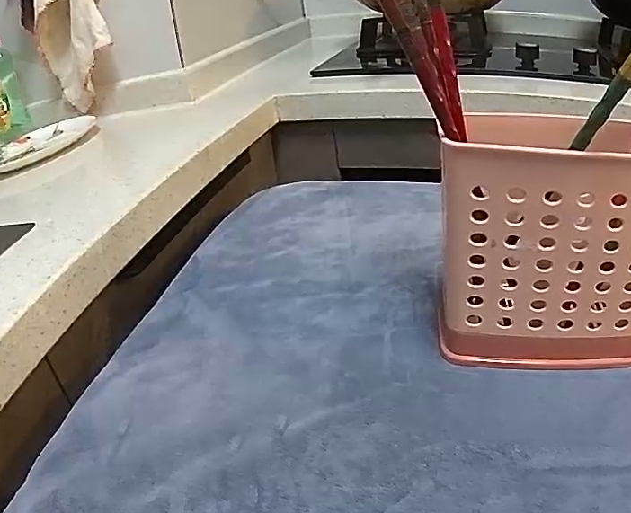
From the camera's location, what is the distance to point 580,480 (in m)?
0.248

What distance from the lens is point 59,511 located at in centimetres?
27.3

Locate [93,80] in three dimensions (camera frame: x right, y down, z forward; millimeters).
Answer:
(-372, -308, 851)

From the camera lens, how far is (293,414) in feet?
1.042

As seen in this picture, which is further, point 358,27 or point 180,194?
point 358,27

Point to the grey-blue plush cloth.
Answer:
[374, 464]

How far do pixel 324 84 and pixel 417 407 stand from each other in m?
0.597

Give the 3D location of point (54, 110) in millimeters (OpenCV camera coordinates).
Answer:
(-462, -276, 886)

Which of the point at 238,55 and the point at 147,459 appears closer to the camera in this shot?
the point at 147,459

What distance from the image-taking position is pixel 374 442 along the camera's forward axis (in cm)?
29.2

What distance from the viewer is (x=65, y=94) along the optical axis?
84.7 centimetres

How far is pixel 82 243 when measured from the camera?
43.9cm

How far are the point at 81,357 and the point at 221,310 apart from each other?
0.136m

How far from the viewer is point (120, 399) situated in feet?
1.148

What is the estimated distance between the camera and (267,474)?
282mm

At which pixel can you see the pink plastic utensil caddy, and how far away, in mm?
(581, 257), 285 mm

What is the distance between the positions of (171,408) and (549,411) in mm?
234

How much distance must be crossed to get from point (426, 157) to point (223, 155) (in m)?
0.292

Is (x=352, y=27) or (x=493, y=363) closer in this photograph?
(x=493, y=363)
